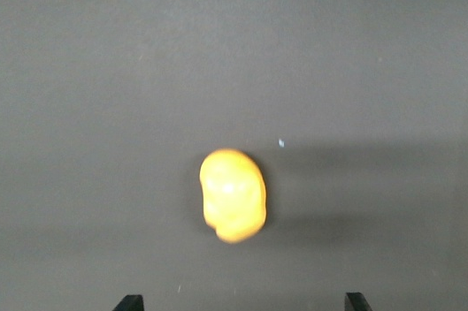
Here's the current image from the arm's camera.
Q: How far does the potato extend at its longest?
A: 9.6 cm
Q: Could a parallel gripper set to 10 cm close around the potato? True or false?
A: true
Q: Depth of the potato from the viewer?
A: 33.3 cm
